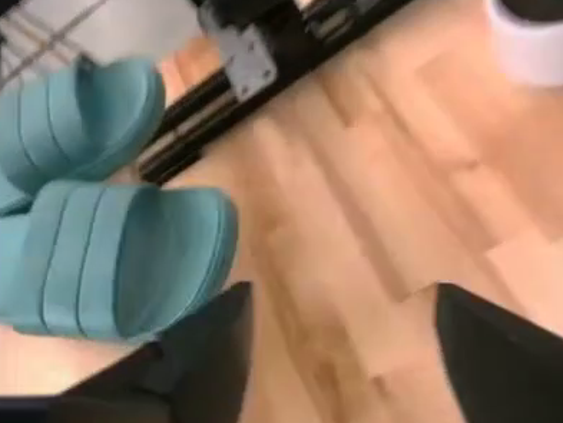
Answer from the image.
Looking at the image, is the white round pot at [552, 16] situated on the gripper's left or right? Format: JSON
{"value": "right"}

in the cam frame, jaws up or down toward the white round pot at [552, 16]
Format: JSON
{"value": "up"}

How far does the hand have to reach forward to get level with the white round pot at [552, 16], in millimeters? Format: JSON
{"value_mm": 292}

